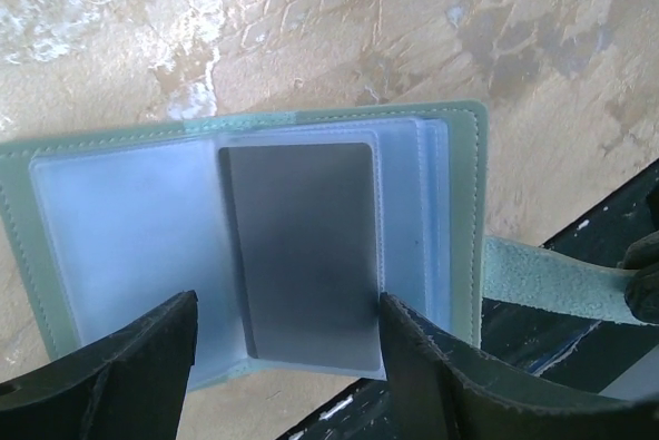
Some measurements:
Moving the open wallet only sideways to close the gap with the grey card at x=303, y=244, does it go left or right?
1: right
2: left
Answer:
2: left
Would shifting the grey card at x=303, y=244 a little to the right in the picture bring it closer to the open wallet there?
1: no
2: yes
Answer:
2: yes
